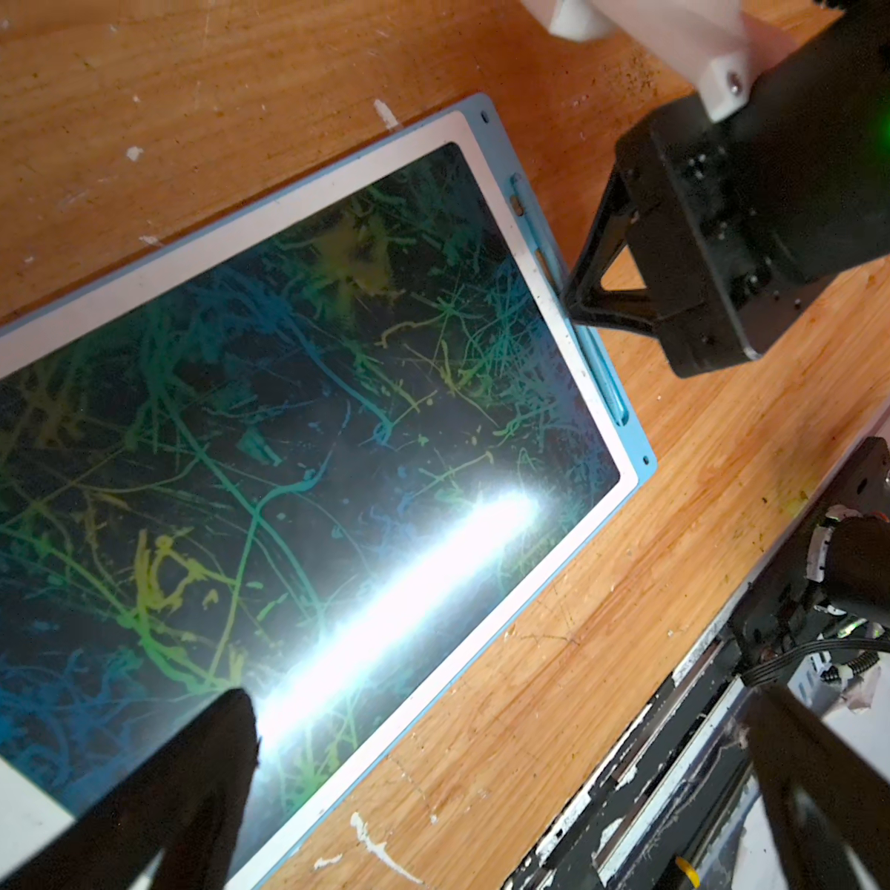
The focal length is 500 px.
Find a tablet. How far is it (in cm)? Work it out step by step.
Pixel: (266, 471)
Opposite edges: (66, 298), (323, 814)
Span in the image = sqrt((323 - 66)^2 + (814 - 298)^2) = 576 px
True span: about 19.3 cm
Depth = focal length * true span / span in the image = 500 * 19.3 / 576 = 16.8 cm
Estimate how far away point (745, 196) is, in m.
0.15
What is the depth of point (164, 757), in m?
0.08
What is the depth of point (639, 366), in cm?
26.8
